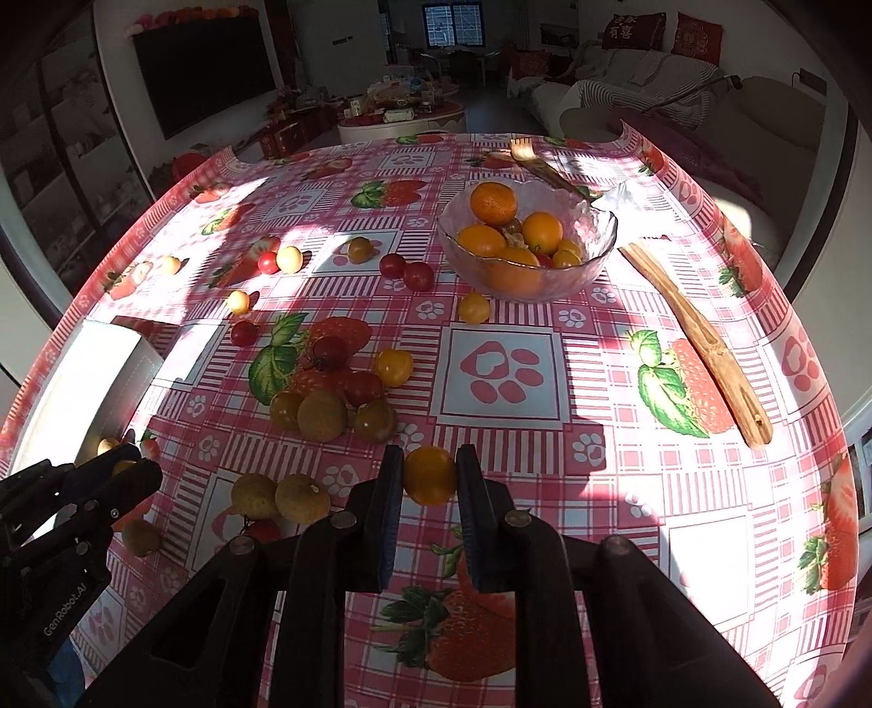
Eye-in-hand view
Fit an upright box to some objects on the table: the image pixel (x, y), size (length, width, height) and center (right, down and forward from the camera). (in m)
1. yellow cherry tomato: [394, 367], [0.017, 0.016, 0.018], [-0.022, 0.011, 0.184] m
2. red cherry tomato: [330, 353], [0.020, 0.017, 0.017], [-0.063, 0.002, 0.196] m

